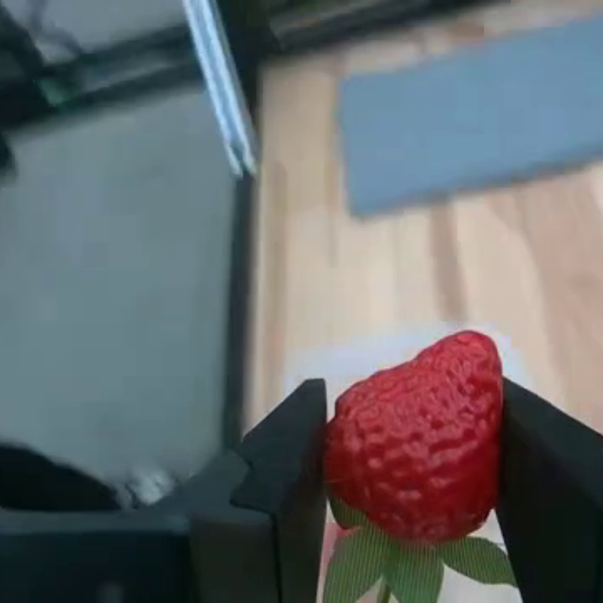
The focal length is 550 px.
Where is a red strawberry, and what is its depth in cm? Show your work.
Pixel: (411, 446)
Opposite edges: (407, 540), (416, 357)
Size in pixels = sqrt((416 - 407)^2 + (540 - 357)^2) = 183 px
Actual size ≈ 3.0 cm
Depth = focal length * actual size / size in pixels = 550 * 3.0 / 183 = 9.0 cm
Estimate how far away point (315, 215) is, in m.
0.383
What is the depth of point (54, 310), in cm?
121.2
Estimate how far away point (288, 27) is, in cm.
44.5
